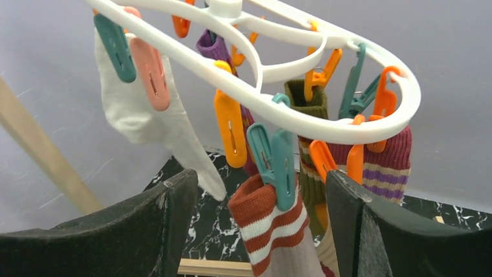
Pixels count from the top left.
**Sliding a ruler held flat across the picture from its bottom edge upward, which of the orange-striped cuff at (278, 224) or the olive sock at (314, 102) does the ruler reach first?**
the orange-striped cuff

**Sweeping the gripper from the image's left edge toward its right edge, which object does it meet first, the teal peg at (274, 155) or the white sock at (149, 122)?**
the white sock

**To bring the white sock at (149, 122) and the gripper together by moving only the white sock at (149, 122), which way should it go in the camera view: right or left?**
right

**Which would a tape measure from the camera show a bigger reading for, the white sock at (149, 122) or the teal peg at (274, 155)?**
the white sock

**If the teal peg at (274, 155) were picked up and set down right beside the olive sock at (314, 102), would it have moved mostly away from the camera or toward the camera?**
away from the camera

